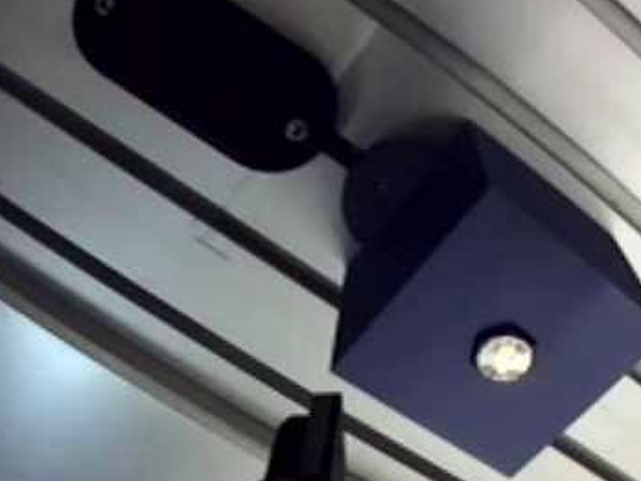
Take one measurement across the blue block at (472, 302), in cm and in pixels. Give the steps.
True size ≈ 11.2 cm
Edges: (342, 195), (594, 403)
Size in pixels = √((594 − 342)² + (403 − 195)²) = 327 px
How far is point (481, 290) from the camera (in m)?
0.199
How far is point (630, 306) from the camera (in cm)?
20.1
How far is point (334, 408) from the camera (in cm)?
15.5
